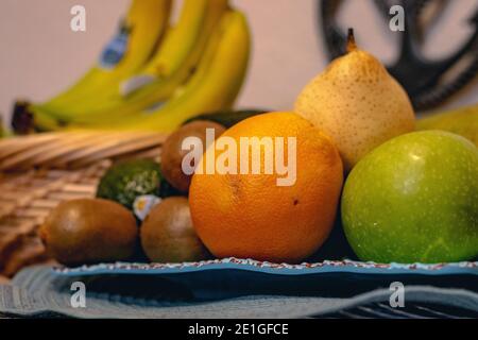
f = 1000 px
Which object lies further away from the lens, the yellow pear at (357, 104) or the ripe yellow banana at (203, 83)? ripe yellow banana
With the gripper opened to 10 cm, will the orange at (268, 202) fit between the fingers? True or false? True
The kiwi fruit at (89, 232): how wide (cm)? Digits only. 3.9
How wide does the hand have to open to take the ripe yellow banana at (203, 83) (cm)? Digits only. 3.8
